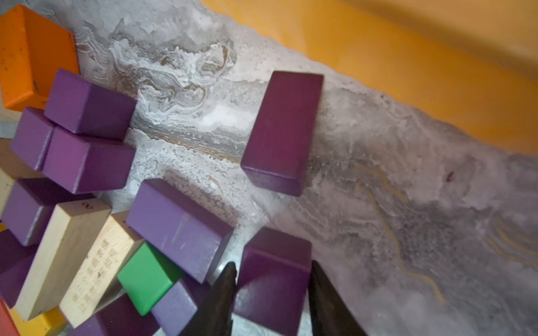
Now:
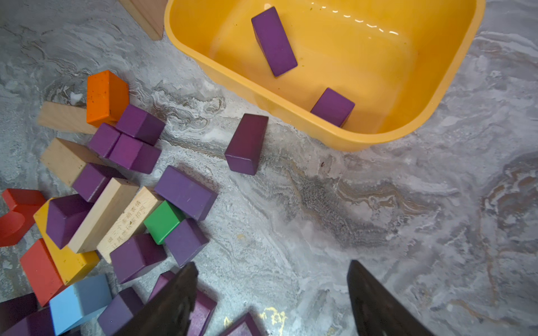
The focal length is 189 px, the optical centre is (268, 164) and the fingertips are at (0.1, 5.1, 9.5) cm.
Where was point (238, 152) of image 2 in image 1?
[269, 163]
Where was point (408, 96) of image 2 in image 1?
out of view
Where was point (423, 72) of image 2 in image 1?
out of view
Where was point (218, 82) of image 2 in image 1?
[219, 10]
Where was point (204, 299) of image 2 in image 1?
out of view
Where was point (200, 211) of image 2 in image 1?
[205, 265]
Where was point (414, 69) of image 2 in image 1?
out of view
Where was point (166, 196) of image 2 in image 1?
[145, 235]
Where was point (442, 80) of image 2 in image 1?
out of view
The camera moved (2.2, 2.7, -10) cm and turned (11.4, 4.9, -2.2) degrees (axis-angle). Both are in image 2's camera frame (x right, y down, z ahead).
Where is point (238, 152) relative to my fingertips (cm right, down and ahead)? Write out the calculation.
Same point in image 1: (269, 163)
Lens distortion: small
Without the rotation = (269, 163) rotated by (-11.4, -4.9, 2.2) degrees = (252, 201)
Disparity in y = 201 - 152 = 49 px
Pixels from centre = 201 - 164 = 37 px
Depth = (focal length · move down - pixels from centre · move ahead) / disparity = (189 · 2.7 - 37 · (-10)) / 49 = (510.3 - (-370)) / 49 = 880.3 / 49 = 18.0 cm
Right of the camera = (x - centre x) · depth / focal length = (238 - 268) · 18.0 / 189 = -2.9 cm
Down from the camera = (y - centre y) · depth / focal length = (152 - 164) · 18.0 / 189 = -1.1 cm
From the fingertips = (right, down, depth) - fingertips = (-2.9, -1.1, 18.0) - (0.1, 5.1, 9.5) = (-3.0, -6.2, 8.5) cm
Would closing now pinch that exact spot? no
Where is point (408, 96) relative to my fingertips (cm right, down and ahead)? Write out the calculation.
Same point in image 1: out of view, so can't triangulate
Depth ≈ 17.7 cm
Right of the camera ≈ 13.1 cm
Down from the camera ≈ -6.0 cm
From the fingertips = (right, down, depth) - fingertips = (13.1, -6.0, 17.7) - (0.1, 5.1, 9.5) = (13.0, -11.1, 8.2) cm
Would closing now pinch that exact spot? no
